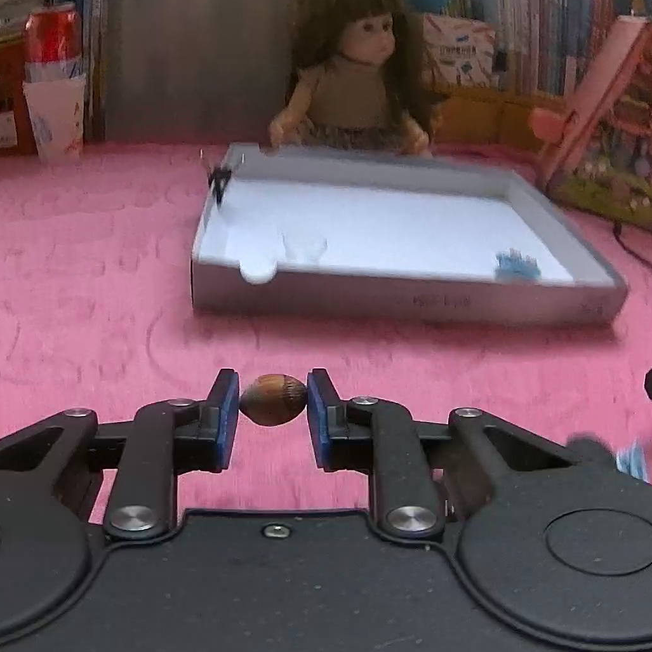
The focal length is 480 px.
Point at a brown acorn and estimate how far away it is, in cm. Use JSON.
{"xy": [276, 397], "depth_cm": 13.7}
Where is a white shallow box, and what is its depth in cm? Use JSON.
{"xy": [311, 231], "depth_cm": 37.4}
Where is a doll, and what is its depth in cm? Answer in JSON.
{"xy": [357, 51], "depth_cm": 47.8}
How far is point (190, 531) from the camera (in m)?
0.058
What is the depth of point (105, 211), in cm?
39.1
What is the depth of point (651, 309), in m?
0.307
